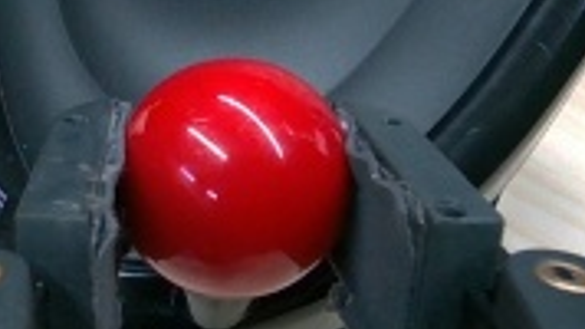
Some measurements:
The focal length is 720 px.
[request] What's the distance to the red knob @ (231, 172) from the camera position (mm)? Answer in JSON.
[reply] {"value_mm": 86}
[request] From where this photo was taken, how far away is the spot at (27, 123) (mm)? Answer in JSON.
[reply] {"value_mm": 147}
[request] What is the depth value of the spot at (264, 225) (mm)? Answer in JSON.
[reply] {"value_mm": 88}
[request] The spot at (67, 136): more than 50 mm from the lens or not? Answer in JSON.
[reply] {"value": true}
[request] Looking at this photo, what's the depth of the spot at (356, 297) (mm)? Answer in JSON.
[reply] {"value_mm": 94}
[request] I need to know if the spot at (336, 251) is closer than 64 mm to the camera. Answer in JSON.
[reply] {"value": false}
